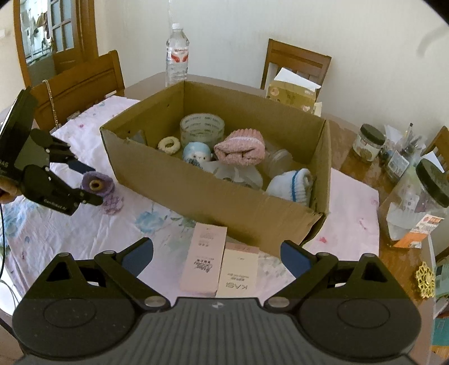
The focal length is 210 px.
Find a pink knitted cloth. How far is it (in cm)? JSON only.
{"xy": [244, 147], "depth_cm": 27.4}
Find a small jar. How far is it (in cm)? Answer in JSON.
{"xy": [368, 142], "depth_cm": 38.3}
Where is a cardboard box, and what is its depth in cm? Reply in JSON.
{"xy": [256, 218], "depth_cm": 21.2}
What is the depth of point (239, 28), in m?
1.01
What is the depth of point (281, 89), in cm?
47.9
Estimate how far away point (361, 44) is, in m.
0.74
